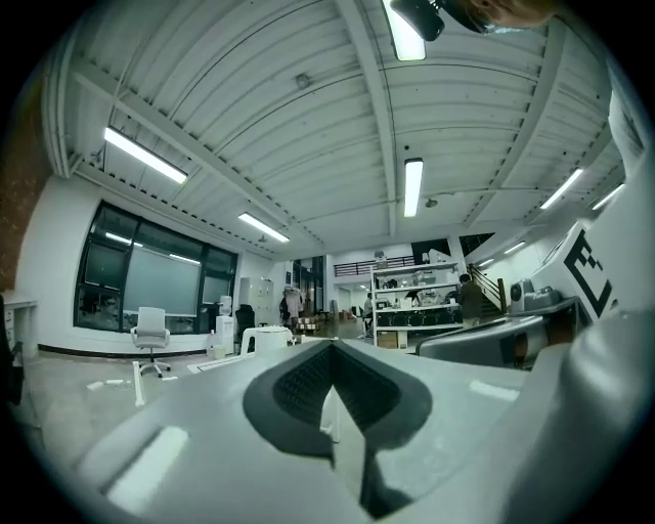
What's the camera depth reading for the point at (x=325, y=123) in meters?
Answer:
1.26
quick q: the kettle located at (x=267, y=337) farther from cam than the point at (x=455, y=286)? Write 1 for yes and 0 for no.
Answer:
0
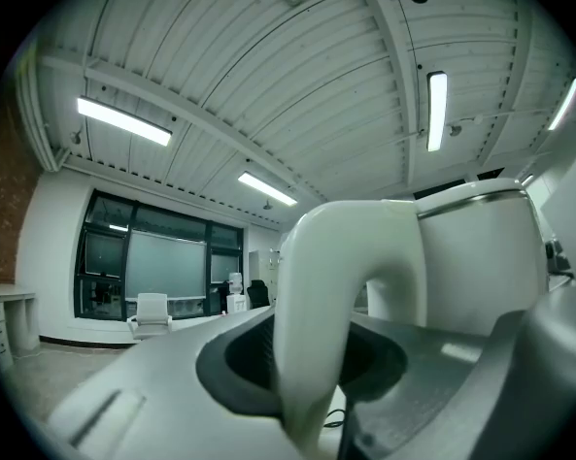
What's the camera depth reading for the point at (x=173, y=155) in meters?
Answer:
1.77
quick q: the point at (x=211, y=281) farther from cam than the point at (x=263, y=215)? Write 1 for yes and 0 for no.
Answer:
0
